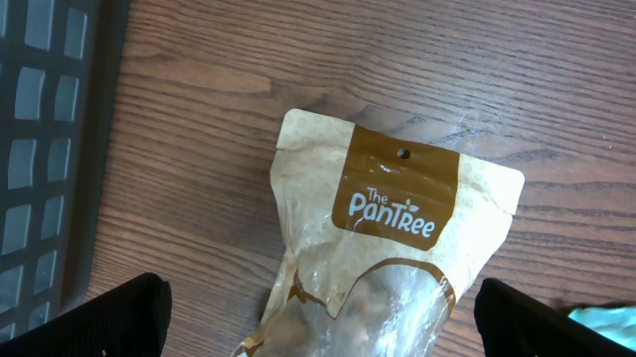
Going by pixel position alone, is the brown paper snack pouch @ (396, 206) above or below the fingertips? above
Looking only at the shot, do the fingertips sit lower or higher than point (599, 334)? higher
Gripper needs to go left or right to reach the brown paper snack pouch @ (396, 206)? right
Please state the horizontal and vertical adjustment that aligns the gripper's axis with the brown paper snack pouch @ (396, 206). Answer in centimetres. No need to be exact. 4 centimetres to the right, then 2 centimetres down
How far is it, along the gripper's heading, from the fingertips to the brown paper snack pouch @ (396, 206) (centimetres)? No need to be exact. 9 centimetres
